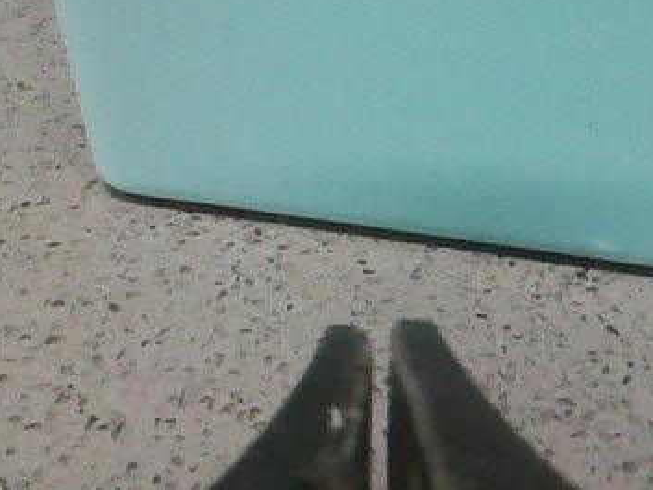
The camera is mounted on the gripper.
At what distance from the camera does the spot at pixel (211, 465) appear?
=> 16.4 cm.
how far away is the spot at pixel (476, 89) from the camera in this shot
=> 17.6 cm.
Tell me the distance from the viewpoint to the spot at pixel (520, 246).
=> 20.4 cm.
Say whether the spot at pixel (576, 23) sits closer to the lens than the spot at pixel (587, 296) does.
=> Yes.
How far does the spot at pixel (182, 404) lie from the point of view of this shot?
=> 17.4 cm.
Q: distance between the spot at pixel (576, 23) and the spot at pixel (211, 465)?
=> 10.2 cm.
How far from the camera would you say the spot at pixel (557, 448) is?
=> 16.9 cm.
